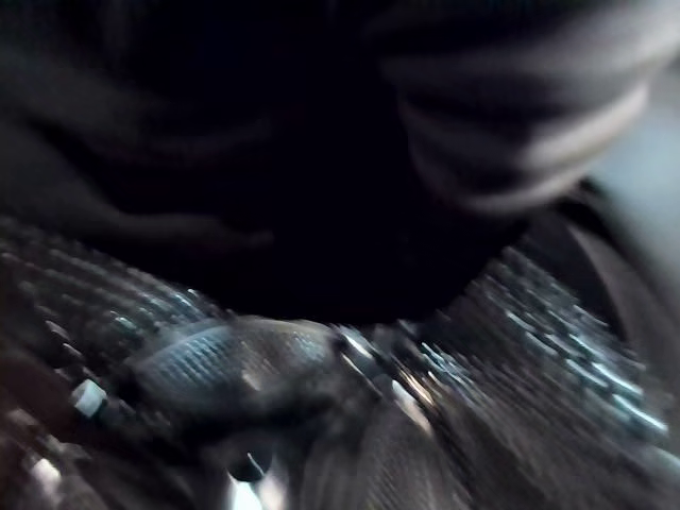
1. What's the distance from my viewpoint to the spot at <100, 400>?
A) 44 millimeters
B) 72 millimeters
B) 72 millimeters
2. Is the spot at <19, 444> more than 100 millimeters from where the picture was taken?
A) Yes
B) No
B) No
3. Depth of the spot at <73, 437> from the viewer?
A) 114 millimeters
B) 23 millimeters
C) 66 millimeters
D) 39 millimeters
C) 66 millimeters
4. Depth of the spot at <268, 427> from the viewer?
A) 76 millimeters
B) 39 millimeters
A) 76 millimeters
